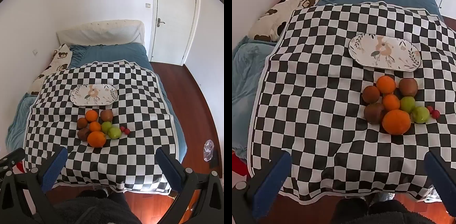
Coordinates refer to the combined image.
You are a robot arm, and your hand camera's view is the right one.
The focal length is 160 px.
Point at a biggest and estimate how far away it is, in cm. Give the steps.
Location: (396, 122)
Edges: (381, 122), (411, 122)
Apparent size = 411 - 381 = 30 px
Real size ~ 8.6 cm
Depth = focal length * real size / apparent size = 160 * 8.6 / 30 = 45.9 cm
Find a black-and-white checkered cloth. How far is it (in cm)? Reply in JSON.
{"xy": [315, 94], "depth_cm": 49.8}
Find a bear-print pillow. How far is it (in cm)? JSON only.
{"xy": [289, 5], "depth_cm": 108.4}
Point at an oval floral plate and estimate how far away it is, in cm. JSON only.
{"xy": [384, 52], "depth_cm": 58.2}
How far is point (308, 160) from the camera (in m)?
0.413
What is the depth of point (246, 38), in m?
0.877
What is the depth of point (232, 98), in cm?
73.6
